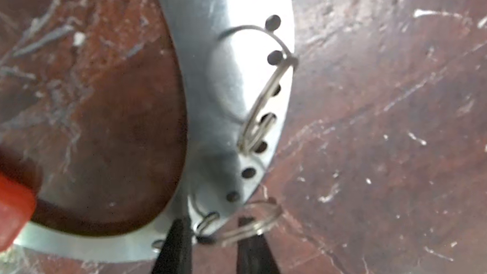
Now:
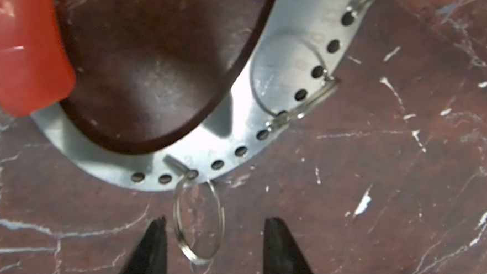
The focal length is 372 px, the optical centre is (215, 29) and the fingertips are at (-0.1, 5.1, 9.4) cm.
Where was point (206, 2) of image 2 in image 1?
[165, 88]
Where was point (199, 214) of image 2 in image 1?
[317, 237]
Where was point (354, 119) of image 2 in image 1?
[414, 68]
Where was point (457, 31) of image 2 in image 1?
out of view
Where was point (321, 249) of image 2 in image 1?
[483, 193]
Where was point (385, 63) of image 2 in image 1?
out of view
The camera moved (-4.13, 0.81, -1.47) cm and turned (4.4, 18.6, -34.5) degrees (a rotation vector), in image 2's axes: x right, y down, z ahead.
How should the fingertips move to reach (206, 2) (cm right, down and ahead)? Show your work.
In image 1: (165, 88)
Lens distortion: small
Without the rotation = (165, 88) rotated by (-4.4, -18.6, 34.5) degrees = (-1, 42)
Disparity in x = -1 − 206 = -207 px
Pixels from centre = -1 − 215 = -216 px
Depth = (focal length × move right − pixels from centre × move ahead) / disparity = (372 × (-4.13) − (-216) × (-1.47)) / (-207) = (-1536.36 − 317.52) / (-207) = -1853.88 / (-207) = 9.0 cm
Right of the camera = (x − centre x) × depth / focal length = (206 − 215) × 9.0 / 372 = -0.2 cm
Down from the camera = (y − centre y) × depth / focal length = (2 − 29) × 9.0 / 372 = -0.7 cm
Offset = (right, down, depth) − fingertips = (-0.2, -0.7, 9.0) − (-0.1, 5.1, 9.4) = (-0.1, -5.8, -0.4) cm
Between the fingers? no
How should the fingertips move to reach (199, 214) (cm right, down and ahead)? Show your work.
In image 1: (317, 237)
Lens distortion: small
Without the rotation = (317, 237) rotated by (-4.4, -18.6, 34.5) degrees = (50, 266)
Disparity in x = 50 − 199 = -149 px
Pixels from centre = 50 − 215 = -165 px
Depth = (focal length × move right − pixels from centre × move ahead) / disparity = (372 × (-4.13) − (-165) × (-1.47)) / (-149) = (-1536.36 − 242.55) / (-149) = -1778.91 / (-149) = 11.9 cm
Right of the camera ≈ -0.5 cm
Down from the camera ≈ 5.6 cm
Offset = (right, down, depth) − fingertips = (-0.5, 5.6, 11.9) − (-0.1, 5.1, 9.4) = (-0.4, 0.5, 2.5) cm
Between the fingers? no
